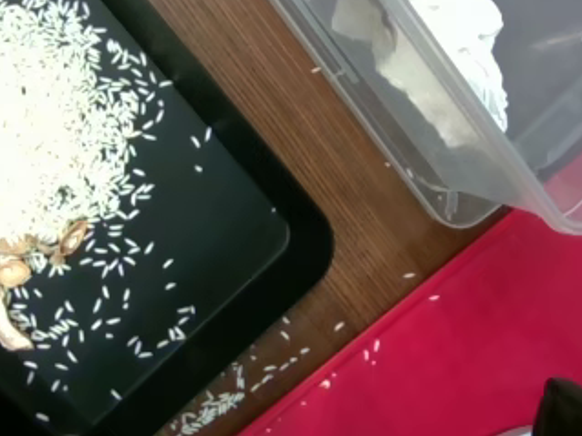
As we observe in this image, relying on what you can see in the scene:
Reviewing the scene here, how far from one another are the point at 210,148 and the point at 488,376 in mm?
222

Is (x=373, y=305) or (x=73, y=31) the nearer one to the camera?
(x=73, y=31)

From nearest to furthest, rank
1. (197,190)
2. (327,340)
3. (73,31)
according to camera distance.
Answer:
(73,31) < (197,190) < (327,340)

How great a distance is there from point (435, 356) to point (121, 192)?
0.21 m

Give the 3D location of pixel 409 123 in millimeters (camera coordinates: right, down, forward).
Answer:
(62, -50, 315)

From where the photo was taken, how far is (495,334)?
373 millimetres

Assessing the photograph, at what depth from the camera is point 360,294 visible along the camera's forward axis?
344 millimetres

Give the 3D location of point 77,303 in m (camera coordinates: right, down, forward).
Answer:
(-0.109, 0.044, 0.296)

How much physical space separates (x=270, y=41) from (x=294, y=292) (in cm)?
13.1

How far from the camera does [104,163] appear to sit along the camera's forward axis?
29.1 centimetres

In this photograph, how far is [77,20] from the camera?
278mm

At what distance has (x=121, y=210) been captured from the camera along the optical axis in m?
0.30

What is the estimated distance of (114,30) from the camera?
0.28 meters

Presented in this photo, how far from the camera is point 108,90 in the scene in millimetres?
286

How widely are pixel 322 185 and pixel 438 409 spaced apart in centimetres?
15.7

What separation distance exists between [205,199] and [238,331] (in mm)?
70

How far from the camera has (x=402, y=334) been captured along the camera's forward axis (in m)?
0.35

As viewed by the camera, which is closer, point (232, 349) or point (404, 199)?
point (232, 349)

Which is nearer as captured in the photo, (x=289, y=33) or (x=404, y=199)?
(x=289, y=33)

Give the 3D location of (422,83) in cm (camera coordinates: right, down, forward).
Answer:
(5.9, -6.2, 27.3)

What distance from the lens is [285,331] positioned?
0.33 metres

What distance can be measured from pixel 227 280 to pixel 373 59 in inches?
5.42

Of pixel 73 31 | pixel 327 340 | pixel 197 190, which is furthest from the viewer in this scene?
pixel 327 340
